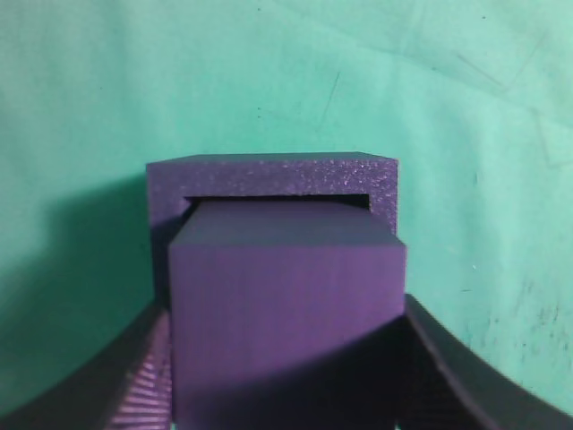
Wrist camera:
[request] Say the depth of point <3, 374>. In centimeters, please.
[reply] 23.5 cm
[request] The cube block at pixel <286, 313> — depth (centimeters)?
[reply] 9.8 cm
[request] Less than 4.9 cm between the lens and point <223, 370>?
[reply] no
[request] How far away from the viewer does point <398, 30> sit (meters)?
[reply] 0.214 m
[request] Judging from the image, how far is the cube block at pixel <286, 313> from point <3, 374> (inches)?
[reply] 8.5 in
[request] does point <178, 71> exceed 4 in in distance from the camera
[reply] yes
